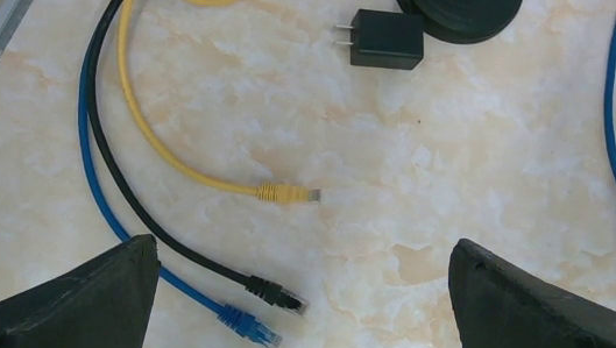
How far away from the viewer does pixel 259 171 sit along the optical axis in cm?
35.7

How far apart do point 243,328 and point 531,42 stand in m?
0.32

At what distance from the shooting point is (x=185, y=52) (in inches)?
14.28

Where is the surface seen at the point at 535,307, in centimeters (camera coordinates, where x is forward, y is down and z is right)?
(9.3, 2.5, 4.2)

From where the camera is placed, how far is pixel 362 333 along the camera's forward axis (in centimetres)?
34.8

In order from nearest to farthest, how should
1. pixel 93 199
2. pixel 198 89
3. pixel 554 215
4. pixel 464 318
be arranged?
pixel 464 318
pixel 93 199
pixel 198 89
pixel 554 215

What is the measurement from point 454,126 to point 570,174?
10.1 centimetres

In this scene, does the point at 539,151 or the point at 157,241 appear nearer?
the point at 157,241

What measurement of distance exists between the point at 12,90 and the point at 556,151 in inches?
15.87

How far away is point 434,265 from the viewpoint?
0.36 m

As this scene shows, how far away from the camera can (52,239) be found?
325mm

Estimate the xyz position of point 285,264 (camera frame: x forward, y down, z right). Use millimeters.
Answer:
(348, 63, -16)

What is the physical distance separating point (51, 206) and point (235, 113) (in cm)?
13.9

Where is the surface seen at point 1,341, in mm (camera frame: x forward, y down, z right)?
(74, 25, -46)

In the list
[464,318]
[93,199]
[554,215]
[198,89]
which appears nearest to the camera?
[464,318]

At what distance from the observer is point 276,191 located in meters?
0.34

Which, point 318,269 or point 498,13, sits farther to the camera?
point 498,13

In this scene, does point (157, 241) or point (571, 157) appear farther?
point (571, 157)

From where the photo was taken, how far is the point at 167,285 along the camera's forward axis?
0.33 m

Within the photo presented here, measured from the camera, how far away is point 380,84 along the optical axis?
38.4 centimetres

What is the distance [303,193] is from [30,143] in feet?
0.61

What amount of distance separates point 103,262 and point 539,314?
0.10 m

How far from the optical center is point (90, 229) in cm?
33.0
